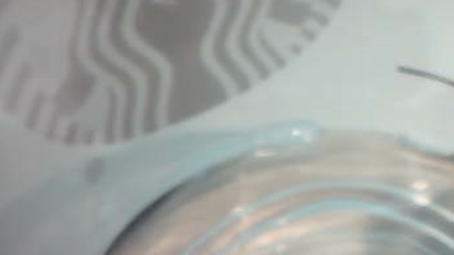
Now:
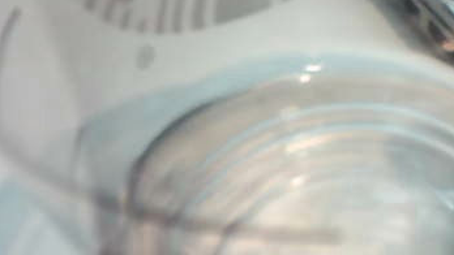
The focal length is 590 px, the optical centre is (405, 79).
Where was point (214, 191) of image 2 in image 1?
moved
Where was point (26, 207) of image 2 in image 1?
out of view
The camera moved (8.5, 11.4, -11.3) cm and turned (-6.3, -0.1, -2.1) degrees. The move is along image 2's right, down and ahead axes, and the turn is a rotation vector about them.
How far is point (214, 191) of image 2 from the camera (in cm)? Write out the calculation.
Match in image 1: it moved, so can't triangulate
Depth ≈ 13.3 cm
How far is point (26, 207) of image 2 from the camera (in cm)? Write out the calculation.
Match in image 1: out of view, so can't triangulate
Depth ≈ 12.9 cm
